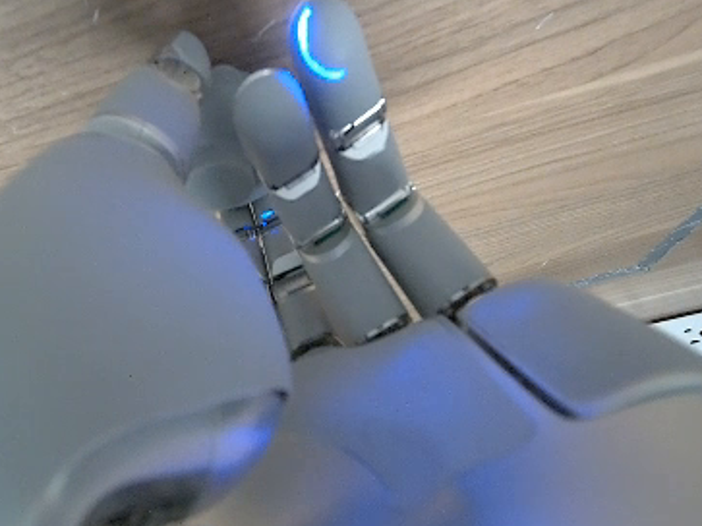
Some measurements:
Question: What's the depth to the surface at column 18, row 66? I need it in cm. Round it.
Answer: Its depth is about 11 cm.

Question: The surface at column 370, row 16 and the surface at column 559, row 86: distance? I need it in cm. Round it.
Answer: approx 10 cm

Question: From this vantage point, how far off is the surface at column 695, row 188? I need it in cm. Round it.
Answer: Approximately 32 cm.

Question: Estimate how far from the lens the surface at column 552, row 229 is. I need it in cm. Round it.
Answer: It's roughly 31 cm from the lens.

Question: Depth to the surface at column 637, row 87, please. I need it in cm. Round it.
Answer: Estimated at 21 cm.

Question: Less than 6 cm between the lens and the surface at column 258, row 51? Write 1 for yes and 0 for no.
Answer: 0

